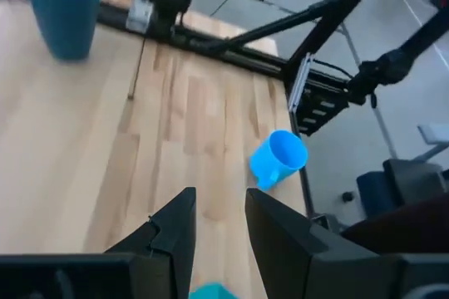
[request] If a background remover erased everything farther away than the nearer of the blue mug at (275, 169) and the dark navy cup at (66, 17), would the blue mug survive?
[reply] no
[request] To grab the blue mug from the side while staying clear of the dark navy cup, approach from its left or right side, camera's view?
[reply] right
[request] An instruction says 'move ___ from the blue mug to reach the dark navy cup' in the camera's view. Which word would make it wrong, left or right?
[reply] right
[request] If the camera may only move in a straight line, which of the blue mug or the dark navy cup is the shorter trip to bump?
[reply] the dark navy cup
[request] Reading the picture downward from its upper edge, which comes last, the dark navy cup or the blue mug?
[reply] the blue mug
